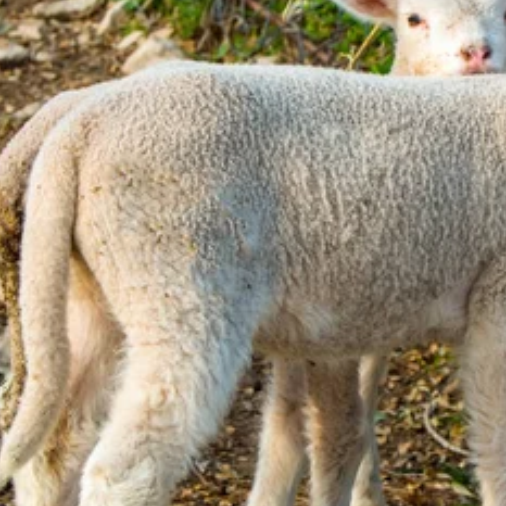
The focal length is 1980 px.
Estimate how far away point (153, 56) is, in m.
7.125
